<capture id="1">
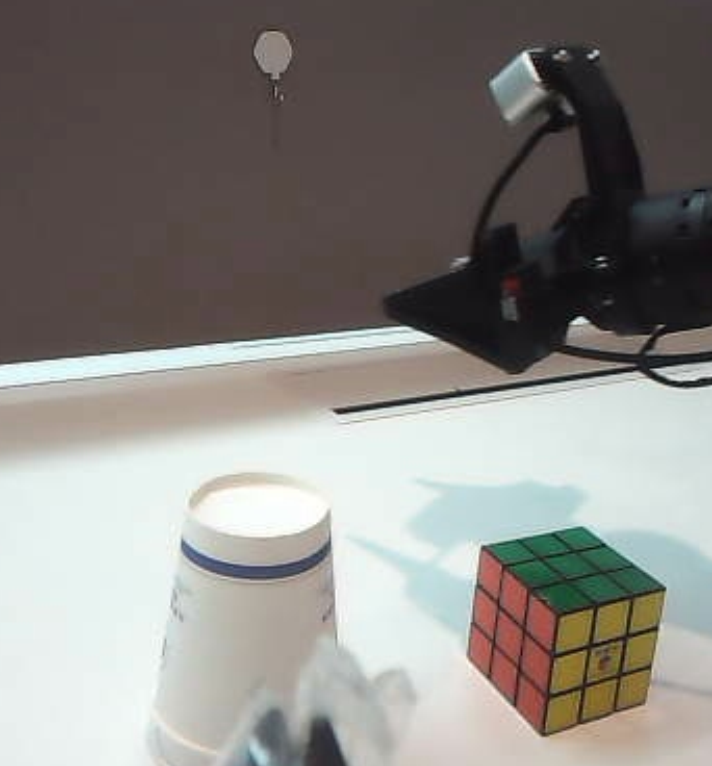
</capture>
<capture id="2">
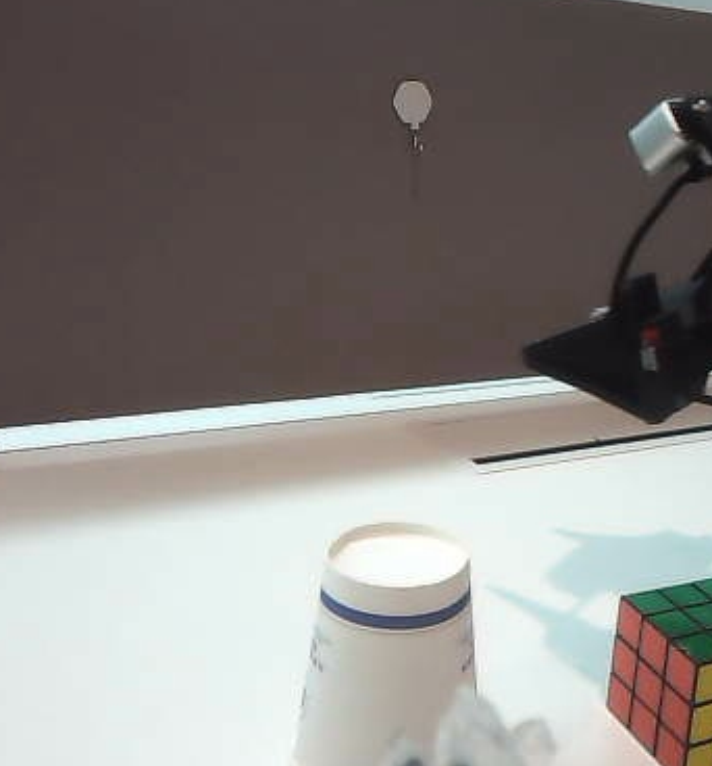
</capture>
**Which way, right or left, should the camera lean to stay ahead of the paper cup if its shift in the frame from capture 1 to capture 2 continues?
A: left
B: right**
B

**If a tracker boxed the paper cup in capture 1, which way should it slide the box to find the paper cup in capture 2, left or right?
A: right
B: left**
A

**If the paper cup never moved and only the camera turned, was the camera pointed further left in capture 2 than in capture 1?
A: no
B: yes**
B

